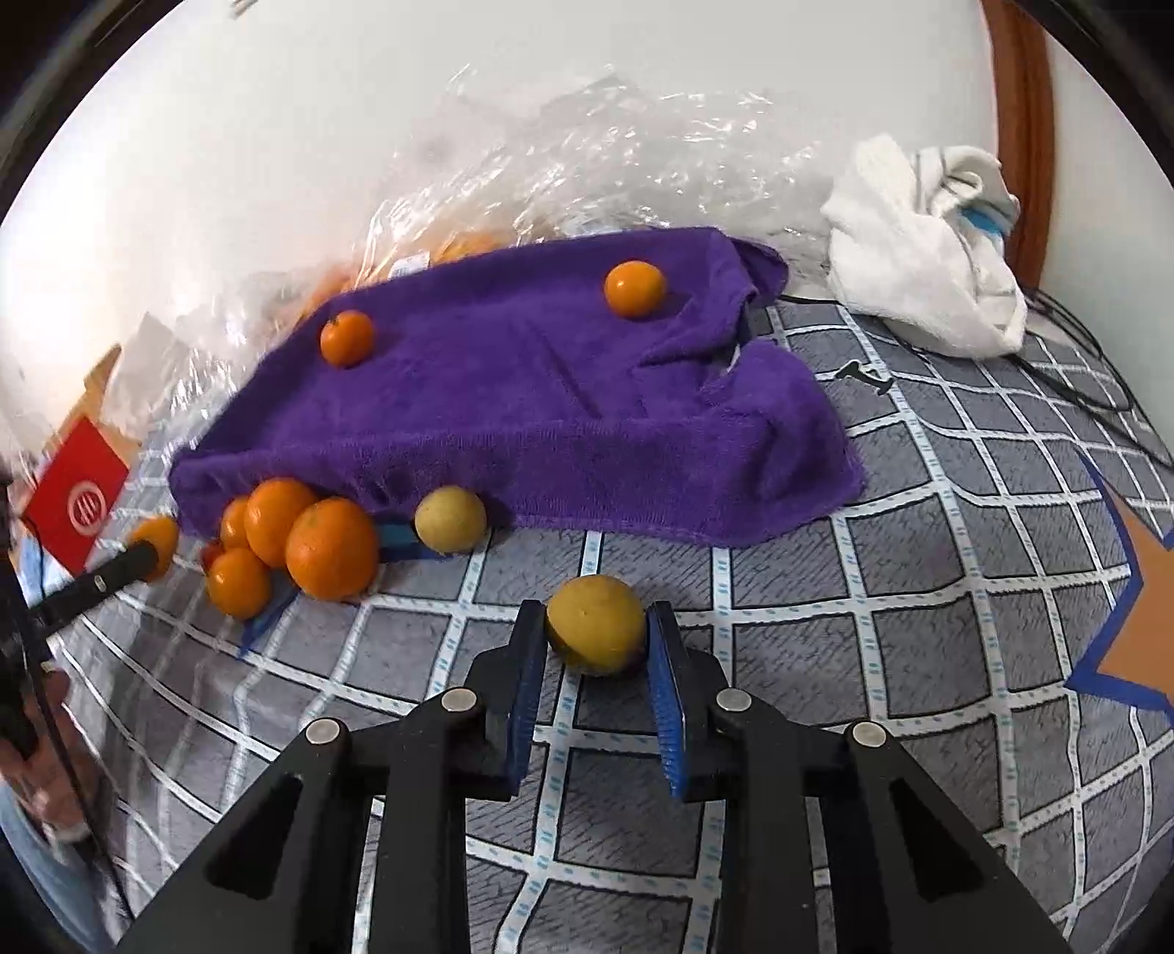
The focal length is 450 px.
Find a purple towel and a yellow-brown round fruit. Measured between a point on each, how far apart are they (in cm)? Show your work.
Purple towel: at (503, 382), depth ≈ 22.4 cm
Yellow-brown round fruit: at (596, 627), depth ≈ 11.2 cm
Difference in the image plane ≈ 10.4 cm
Depth difference = 22.4 − 11.2 = 11.2 cm
Total distance = √(difference in the image plane² + depth difference²) = √(10.4² + 11.2²) = 15.3 cm
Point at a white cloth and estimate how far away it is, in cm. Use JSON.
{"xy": [907, 253], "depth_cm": 16.4}
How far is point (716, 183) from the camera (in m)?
0.301
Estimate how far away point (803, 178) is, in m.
0.273
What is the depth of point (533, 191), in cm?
33.8
